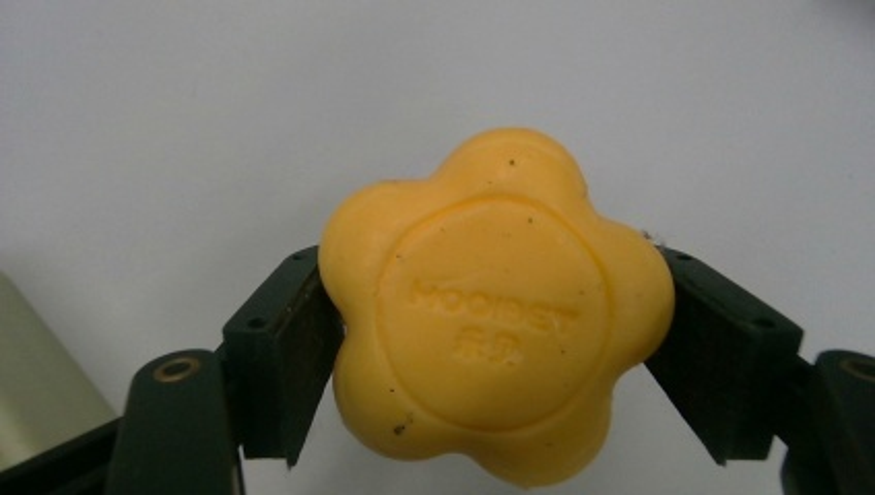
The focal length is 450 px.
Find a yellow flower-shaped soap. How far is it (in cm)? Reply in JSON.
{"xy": [502, 293], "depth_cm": 6.7}
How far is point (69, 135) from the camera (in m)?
0.175
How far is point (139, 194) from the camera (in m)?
0.166
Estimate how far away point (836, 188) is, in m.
0.158
